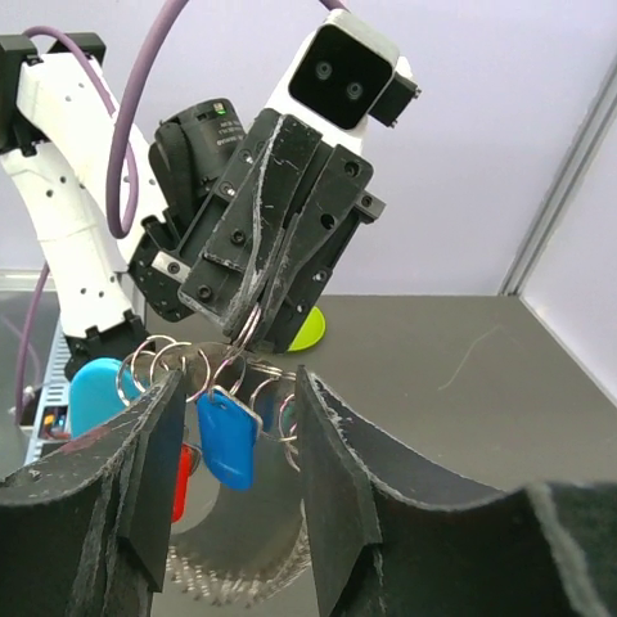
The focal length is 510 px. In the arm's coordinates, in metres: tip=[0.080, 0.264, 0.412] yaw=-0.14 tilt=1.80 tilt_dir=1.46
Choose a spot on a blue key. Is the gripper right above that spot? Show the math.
Blue key: pixel (229, 424)
Where the gripper would land: (233, 423)
Error right in the image: about -0.001 m
Error up in the image: about 0.002 m
Image right, in the arm's axes = (cos(yaw), sin(yaw)) = (cos(-0.14), sin(-0.14)) = (0.990, -0.140)
Image up, in the arm's axes = (-sin(yaw), cos(yaw)) = (0.140, 0.990)
Move = error right * image right + error up * image up = -0.001 * (0.990, -0.140) + 0.002 * (0.140, 0.990) = (-0.001, 0.002) m
New position = tip + move = (0.080, 0.264) + (-0.001, 0.002) = (0.079, 0.266) m
Distance to move = sqrt((-0.001)^2 + 0.002^2) = 0.002 m
Lined up (within 0.02 m)? 0.002 < 0.02, so yes
